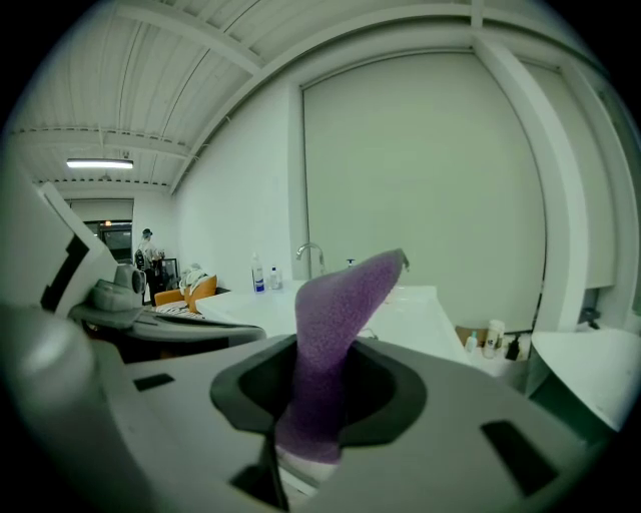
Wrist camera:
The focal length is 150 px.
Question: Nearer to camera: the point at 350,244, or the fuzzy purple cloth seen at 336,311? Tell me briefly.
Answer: Going with the fuzzy purple cloth seen at 336,311.

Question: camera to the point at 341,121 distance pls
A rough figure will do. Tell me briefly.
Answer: Looks like 82 centimetres.

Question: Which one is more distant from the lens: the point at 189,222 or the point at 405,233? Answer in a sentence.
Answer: I'd go with the point at 189,222.

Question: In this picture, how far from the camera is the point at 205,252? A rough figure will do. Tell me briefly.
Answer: 154 centimetres, roughly.

